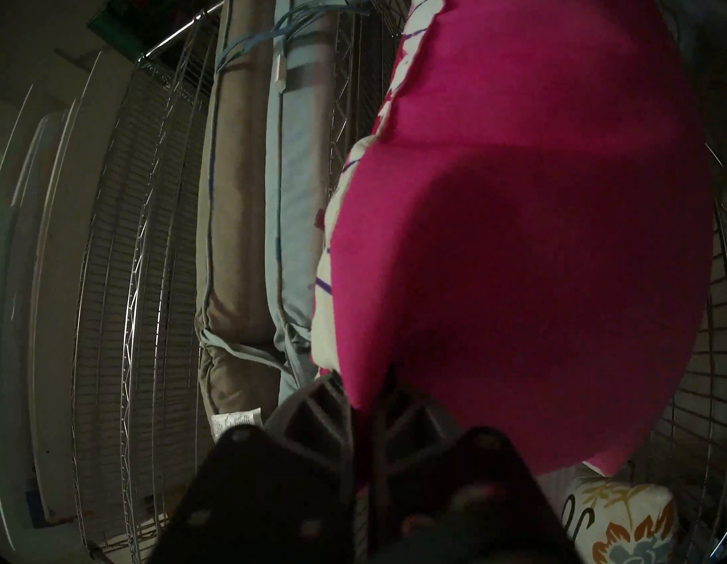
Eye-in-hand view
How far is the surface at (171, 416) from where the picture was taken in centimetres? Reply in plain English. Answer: Relative to the camera, the surface at (171, 416) sits at a depth of 70.9 centimetres.
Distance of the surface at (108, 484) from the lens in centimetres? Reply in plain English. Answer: Seen from the camera, the surface at (108, 484) lies at a depth of 59.0 centimetres.
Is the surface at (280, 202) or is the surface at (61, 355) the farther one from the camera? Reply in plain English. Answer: Comparing the surface at (280, 202) with the surface at (61, 355), the object at greater depth is the surface at (61, 355).
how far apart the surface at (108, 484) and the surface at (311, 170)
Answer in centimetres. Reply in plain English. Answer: Straight-line distance, the surface at (108, 484) to the surface at (311, 170): 79.7 centimetres.
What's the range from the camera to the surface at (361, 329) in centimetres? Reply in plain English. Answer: The surface at (361, 329) appears at a camera distance of 9.3 centimetres.
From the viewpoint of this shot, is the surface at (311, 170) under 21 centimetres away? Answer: no
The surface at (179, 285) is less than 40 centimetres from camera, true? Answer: no
